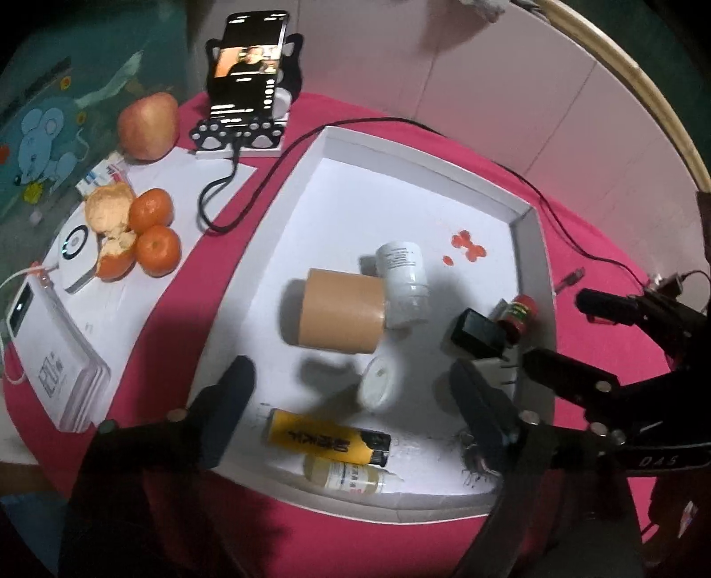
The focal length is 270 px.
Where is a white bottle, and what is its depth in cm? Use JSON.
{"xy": [398, 259], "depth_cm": 19.1}
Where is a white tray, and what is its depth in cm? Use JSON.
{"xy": [359, 191], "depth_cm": 26.3}
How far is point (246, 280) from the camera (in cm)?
18.1
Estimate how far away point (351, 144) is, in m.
0.257
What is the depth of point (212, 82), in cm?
20.5
